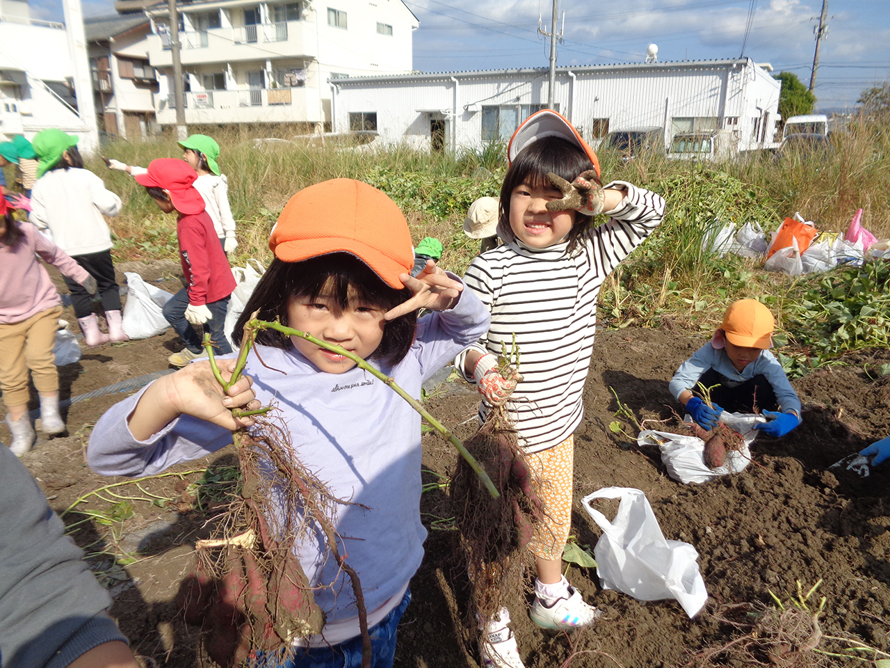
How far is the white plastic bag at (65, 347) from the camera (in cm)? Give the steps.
Endpoints: (64, 328), (64, 365)
True size ≈ 31.6 cm
Size in the image = 365 − 328 = 37 px
Focal length ≈ 520 px
Depth = focal length × true size ÷ size in the image = 520 × 31.6 ÷ 37 = 444.1 cm
